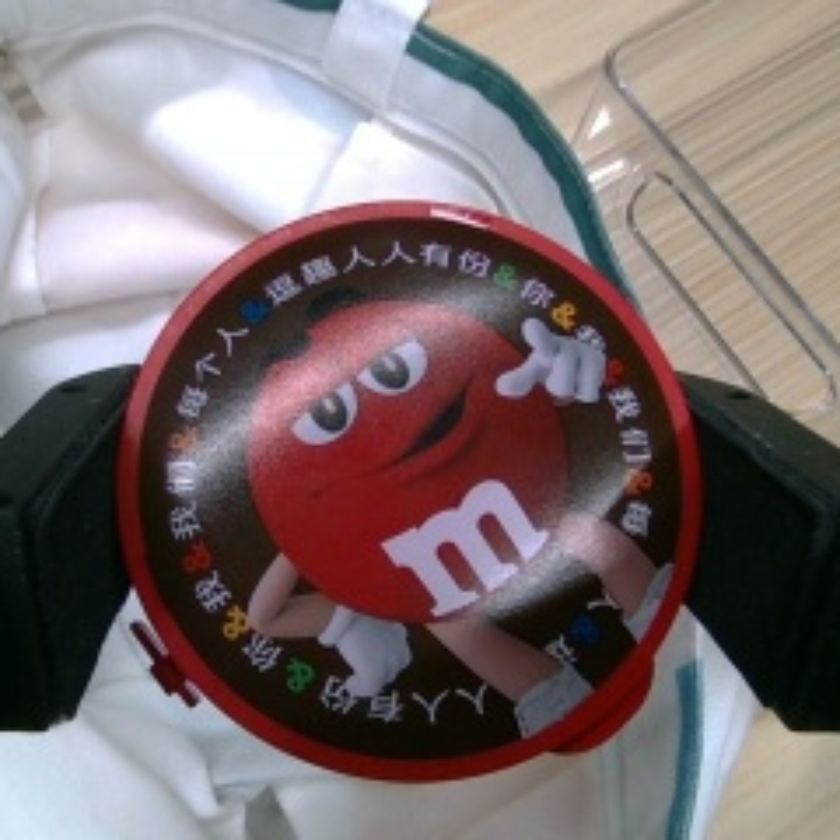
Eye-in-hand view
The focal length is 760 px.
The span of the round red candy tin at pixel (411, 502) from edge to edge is 65 millimetres.
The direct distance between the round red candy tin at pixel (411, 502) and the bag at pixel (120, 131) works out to 230 millimetres.
